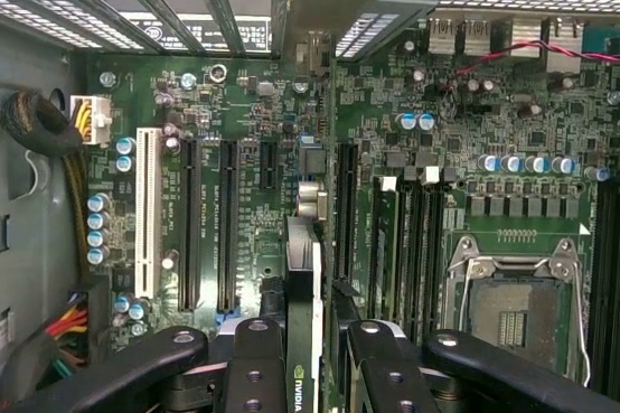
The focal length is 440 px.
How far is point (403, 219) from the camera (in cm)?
23.5
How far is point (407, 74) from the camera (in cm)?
23.2
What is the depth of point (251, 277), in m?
0.235
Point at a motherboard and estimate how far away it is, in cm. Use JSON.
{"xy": [467, 163], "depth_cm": 23.6}
